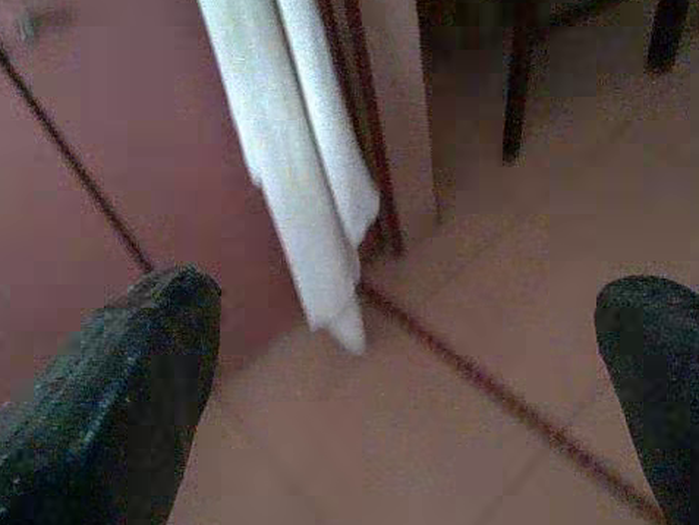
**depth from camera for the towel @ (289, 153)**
65.8 cm

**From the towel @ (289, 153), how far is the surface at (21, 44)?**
26.8 cm

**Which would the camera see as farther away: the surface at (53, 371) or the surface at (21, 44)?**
the surface at (21, 44)

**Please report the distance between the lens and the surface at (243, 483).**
86.1 cm

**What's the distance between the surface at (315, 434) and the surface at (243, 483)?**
12.6 cm

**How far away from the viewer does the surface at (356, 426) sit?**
87.8 cm

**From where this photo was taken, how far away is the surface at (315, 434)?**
88.4 cm

